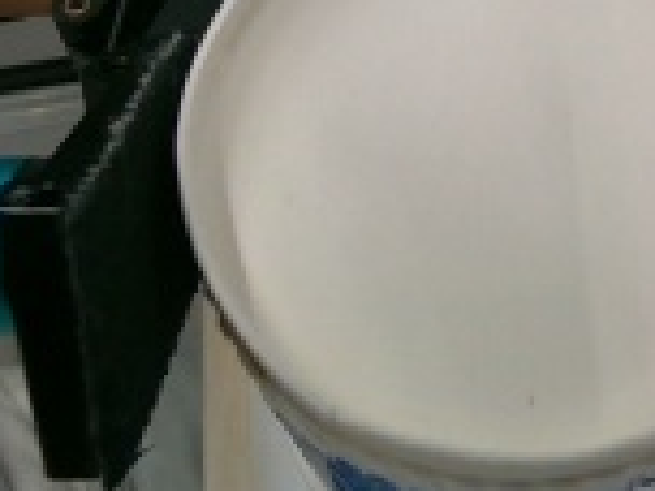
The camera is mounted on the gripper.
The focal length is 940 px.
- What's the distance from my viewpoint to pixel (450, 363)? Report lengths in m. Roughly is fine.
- ~0.08 metres
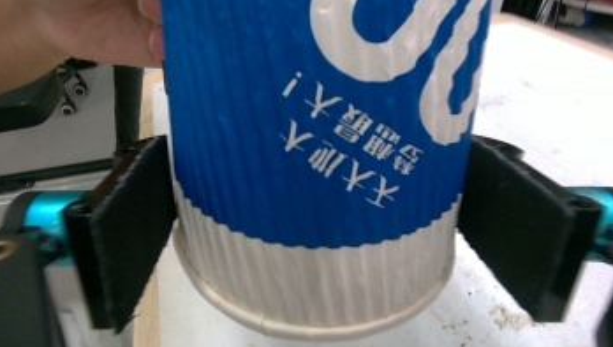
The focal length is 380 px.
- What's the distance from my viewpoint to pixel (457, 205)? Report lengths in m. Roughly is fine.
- ~0.10 metres
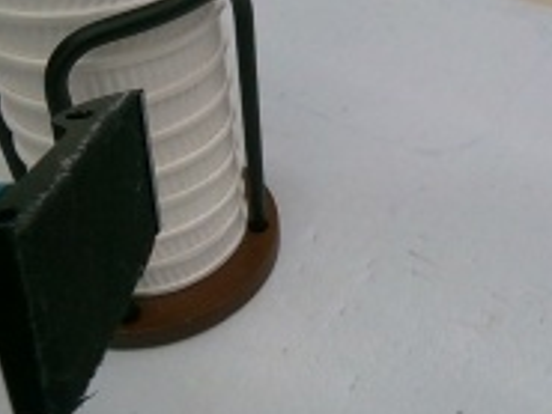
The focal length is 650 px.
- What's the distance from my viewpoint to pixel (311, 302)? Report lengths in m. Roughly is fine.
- ~0.26 metres
